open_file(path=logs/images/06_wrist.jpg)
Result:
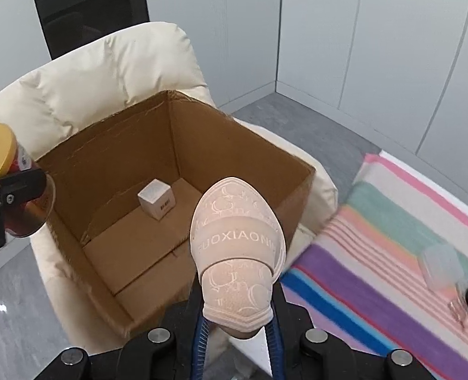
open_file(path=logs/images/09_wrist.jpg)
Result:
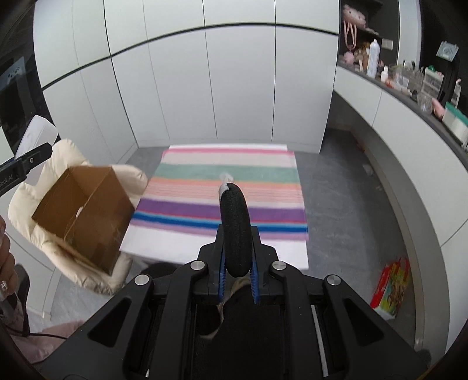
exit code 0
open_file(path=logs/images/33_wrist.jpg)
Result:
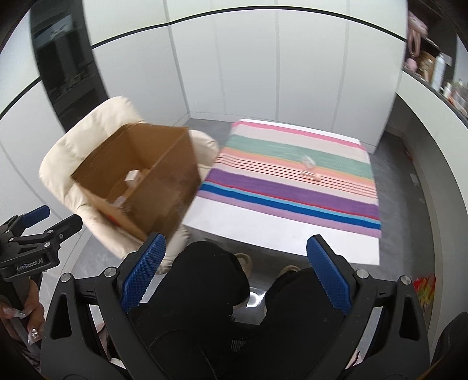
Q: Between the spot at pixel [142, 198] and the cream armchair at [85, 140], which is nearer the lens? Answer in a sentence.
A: Measured from the camera, the closer of the cream armchair at [85, 140] and the spot at pixel [142, 198] is the spot at pixel [142, 198].
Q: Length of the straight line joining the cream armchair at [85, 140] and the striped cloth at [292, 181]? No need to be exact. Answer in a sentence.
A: The cream armchair at [85, 140] and the striped cloth at [292, 181] are 77 centimeters apart.
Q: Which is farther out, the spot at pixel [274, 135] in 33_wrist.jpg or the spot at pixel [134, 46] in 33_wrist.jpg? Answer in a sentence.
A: Comparing how far the spot at pixel [274, 135] in 33_wrist.jpg and the spot at pixel [134, 46] in 33_wrist.jpg are from the camera, the farther is the spot at pixel [134, 46] in 33_wrist.jpg.
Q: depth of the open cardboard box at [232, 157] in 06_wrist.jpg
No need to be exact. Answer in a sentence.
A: Looking through the camera, the open cardboard box at [232, 157] in 06_wrist.jpg is about 43 centimeters away.
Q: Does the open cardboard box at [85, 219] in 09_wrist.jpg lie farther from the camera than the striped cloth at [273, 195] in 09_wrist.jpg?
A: No.
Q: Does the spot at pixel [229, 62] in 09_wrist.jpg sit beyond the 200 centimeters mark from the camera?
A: No.
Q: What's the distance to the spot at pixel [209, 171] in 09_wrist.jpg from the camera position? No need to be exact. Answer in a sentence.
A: The distance from the camera to the spot at pixel [209, 171] in 09_wrist.jpg comes out to 66 centimeters.
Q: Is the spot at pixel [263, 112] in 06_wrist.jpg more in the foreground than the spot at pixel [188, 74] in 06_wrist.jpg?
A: No.
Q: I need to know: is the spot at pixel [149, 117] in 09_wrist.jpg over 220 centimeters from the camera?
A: No.
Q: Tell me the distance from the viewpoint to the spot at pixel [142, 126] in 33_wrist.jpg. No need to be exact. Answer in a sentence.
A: The spot at pixel [142, 126] in 33_wrist.jpg sits 50 centimeters from the camera.
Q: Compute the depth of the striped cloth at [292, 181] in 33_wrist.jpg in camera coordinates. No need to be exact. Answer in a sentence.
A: Along the camera's viewing axis, the striped cloth at [292, 181] in 33_wrist.jpg is 52 centimeters out.
